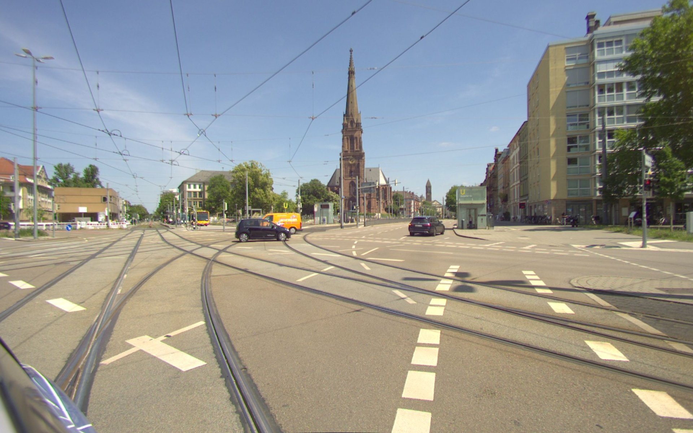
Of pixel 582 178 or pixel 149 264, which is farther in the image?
pixel 582 178

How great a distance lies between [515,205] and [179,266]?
2978 inches

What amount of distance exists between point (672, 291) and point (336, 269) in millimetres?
6814

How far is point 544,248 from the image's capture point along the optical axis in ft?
51.6

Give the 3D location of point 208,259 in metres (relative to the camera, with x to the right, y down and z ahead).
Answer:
(-4.76, 1.55, 12.97)

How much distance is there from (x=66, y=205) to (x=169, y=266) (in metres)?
73.9

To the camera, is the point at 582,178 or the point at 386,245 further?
the point at 582,178

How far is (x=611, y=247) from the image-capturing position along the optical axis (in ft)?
52.3

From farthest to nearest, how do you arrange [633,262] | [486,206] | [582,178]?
1. [582,178]
2. [486,206]
3. [633,262]

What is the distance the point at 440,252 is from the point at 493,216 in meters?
25.9

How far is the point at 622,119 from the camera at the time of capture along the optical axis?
42.1 m

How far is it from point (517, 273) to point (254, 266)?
23.0 ft

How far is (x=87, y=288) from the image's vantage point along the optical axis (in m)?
7.61

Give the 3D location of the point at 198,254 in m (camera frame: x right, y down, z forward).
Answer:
(-5.79, 1.56, 14.63)

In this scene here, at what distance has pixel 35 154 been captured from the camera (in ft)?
94.1

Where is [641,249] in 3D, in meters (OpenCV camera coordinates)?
(12.71, 1.40, 15.26)

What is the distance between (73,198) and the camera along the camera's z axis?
2703 inches

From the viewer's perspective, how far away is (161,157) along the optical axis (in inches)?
976

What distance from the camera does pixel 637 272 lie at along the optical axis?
820 cm

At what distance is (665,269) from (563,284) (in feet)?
12.3

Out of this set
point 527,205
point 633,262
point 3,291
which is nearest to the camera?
point 3,291

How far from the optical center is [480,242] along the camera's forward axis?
19.1 meters

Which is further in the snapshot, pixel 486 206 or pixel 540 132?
pixel 540 132
